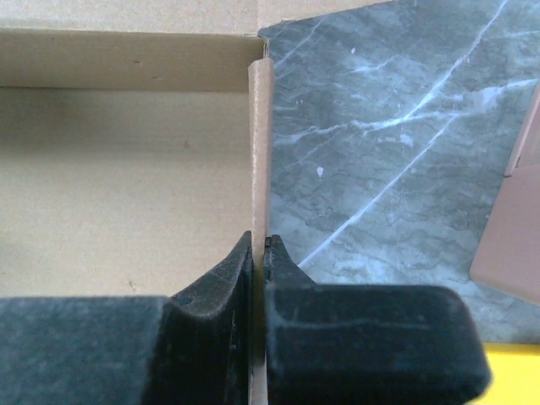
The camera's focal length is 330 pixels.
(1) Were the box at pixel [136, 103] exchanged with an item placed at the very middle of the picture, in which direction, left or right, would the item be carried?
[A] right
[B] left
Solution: [B] left
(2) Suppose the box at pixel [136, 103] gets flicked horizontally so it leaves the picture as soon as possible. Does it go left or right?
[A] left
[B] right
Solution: [A] left
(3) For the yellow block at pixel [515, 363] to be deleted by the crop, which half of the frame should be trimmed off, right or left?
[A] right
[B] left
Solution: [A] right
